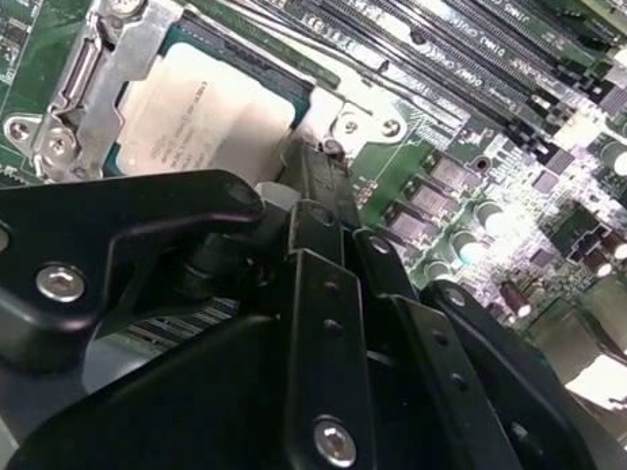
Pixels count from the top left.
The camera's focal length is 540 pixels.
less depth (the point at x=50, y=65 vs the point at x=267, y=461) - the point at x=267, y=461
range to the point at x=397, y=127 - 0.162 m
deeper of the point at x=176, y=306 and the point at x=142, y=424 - the point at x=176, y=306
